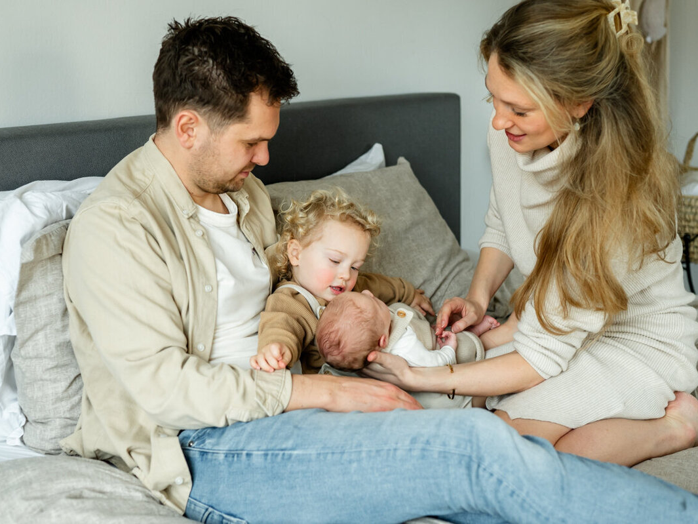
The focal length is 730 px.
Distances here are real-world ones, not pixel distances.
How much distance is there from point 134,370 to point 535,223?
38.6 inches

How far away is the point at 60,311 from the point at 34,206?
23 centimetres

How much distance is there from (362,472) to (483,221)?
7.83 ft

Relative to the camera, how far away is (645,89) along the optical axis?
4.88ft

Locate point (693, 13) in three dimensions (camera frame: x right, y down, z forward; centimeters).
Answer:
(179, -129, 377)

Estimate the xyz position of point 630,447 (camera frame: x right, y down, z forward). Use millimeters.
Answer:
(623, 410, 1604)

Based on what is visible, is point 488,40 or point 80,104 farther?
point 80,104

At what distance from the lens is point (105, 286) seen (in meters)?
1.37

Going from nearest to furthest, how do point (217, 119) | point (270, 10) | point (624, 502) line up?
point (624, 502) → point (217, 119) → point (270, 10)

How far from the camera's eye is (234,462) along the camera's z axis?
4.46ft

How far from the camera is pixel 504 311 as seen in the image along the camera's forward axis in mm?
2301

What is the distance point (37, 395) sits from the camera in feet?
5.05

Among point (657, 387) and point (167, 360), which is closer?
point (167, 360)

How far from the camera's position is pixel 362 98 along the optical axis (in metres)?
2.64

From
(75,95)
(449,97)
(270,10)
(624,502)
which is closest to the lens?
(624,502)

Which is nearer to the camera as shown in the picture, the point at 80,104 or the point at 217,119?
the point at 217,119

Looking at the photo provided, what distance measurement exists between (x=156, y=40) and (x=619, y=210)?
1.37m

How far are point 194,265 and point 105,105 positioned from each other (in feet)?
2.55

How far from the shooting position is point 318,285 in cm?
178

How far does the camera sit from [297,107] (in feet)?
7.60

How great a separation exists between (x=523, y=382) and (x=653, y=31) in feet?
7.70

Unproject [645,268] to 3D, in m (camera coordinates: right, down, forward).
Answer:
(0.66, 0.01, 1.60)

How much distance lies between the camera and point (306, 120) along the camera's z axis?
2.33 metres
